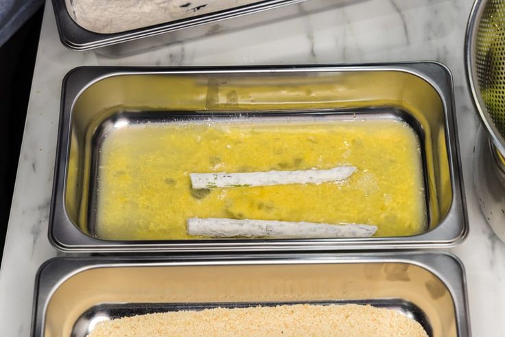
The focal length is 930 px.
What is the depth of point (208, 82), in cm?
79.5
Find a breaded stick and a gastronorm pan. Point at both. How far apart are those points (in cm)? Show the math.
Breaded stick: at (274, 228), depth ≈ 76.5 cm
Gastronorm pan: at (255, 97), depth ≈ 81.2 cm
Offset in the image plane ≈ 11.3 cm
Depth offset = 81.2 − 76.5 = 4.7 cm
Straight-line distance = √(offset in the image plane² + depth offset²) = √(11.3² + 4.7²) = 12.2 cm
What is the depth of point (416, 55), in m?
0.82
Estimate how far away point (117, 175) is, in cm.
79.4
